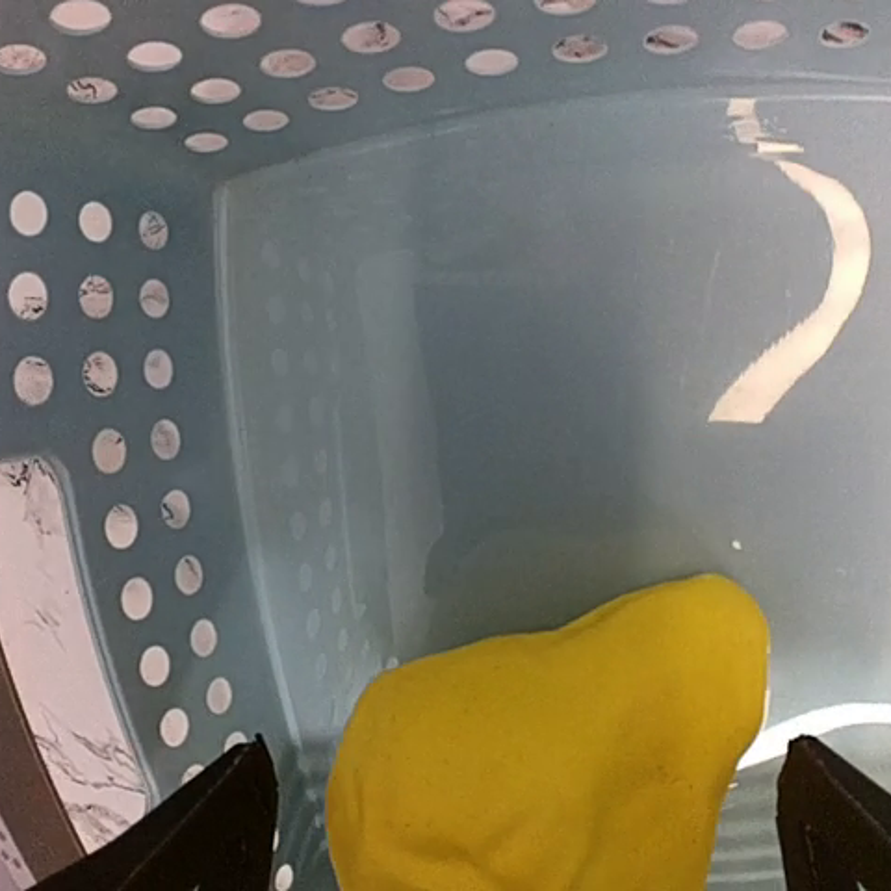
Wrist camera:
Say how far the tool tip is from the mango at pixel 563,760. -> I'd put it at 17 millimetres.
